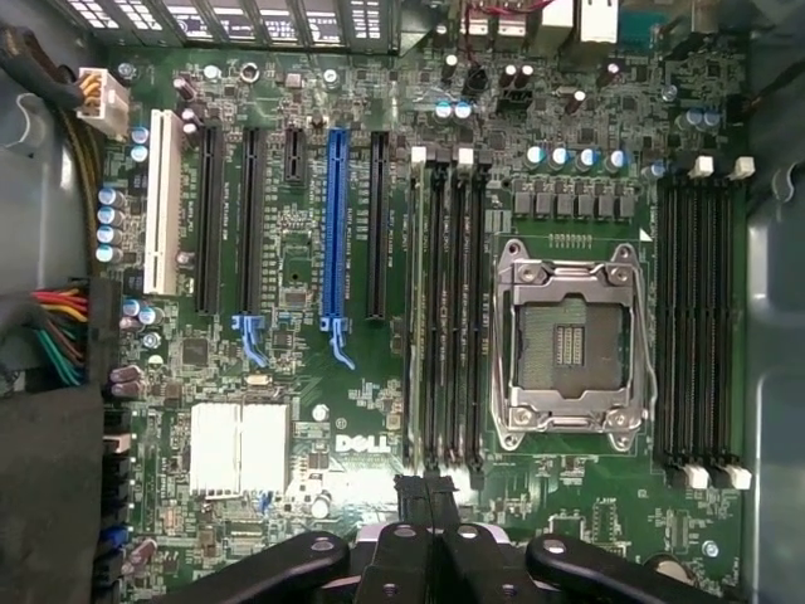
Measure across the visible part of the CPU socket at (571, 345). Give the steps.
Real size ≈ 8.3 cm
Edge pixels: (571, 431), (572, 261)
Size in the image = √((572 - 571)² + (431 - 261)²) = 170 px
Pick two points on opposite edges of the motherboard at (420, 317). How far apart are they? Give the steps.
Real size ≈ 30.4 cm
Edge pixels: (121, 322), (741, 313)
Size in the image = √((741 - 121)² + (322 - 313)²) = 620 px
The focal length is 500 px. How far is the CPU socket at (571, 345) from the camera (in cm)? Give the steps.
Distance from the camera = focal length × real size / size in the image = 500 × 8.3 / 170 = 24.4 cm
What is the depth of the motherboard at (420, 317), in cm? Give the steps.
Distance from the camera = focal length × real size / size in the image = 500 × 30.4 / 620 = 24.5 cm
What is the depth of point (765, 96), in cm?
24.0
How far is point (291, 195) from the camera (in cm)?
24.6
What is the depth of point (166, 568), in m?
0.239
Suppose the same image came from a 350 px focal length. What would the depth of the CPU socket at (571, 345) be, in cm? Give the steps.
Distance from the camera = focal length × real size / size in the image = 350 × 8.3 / 170 = 17.1 cm
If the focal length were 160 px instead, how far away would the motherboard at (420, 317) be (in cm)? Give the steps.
Distance from the camera = focal length × real size / size in the image = 160 × 30.4 / 620 = 7.8 cm
